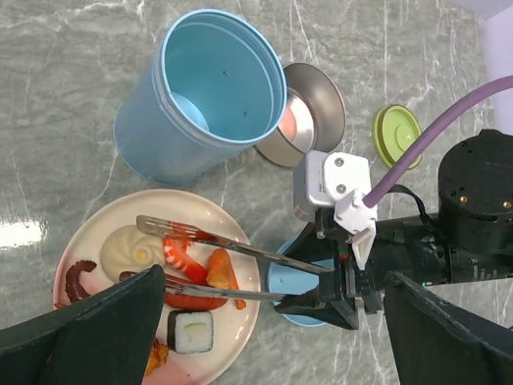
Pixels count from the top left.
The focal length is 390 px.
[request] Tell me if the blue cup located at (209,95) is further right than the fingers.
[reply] No.
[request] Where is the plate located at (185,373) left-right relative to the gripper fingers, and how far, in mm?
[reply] It comes to 101 mm left.
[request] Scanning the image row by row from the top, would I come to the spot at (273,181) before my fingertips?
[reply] Yes.
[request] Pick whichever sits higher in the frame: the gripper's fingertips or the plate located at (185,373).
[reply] The gripper's fingertips are higher in the frame.
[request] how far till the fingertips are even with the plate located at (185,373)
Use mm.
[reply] Around 57 mm forward.
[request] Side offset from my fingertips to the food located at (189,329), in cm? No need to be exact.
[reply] Best guess: 9 cm left.
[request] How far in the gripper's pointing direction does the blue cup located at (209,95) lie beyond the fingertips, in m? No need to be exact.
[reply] 0.28 m or so.
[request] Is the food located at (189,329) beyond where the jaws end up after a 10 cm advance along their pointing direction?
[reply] No.
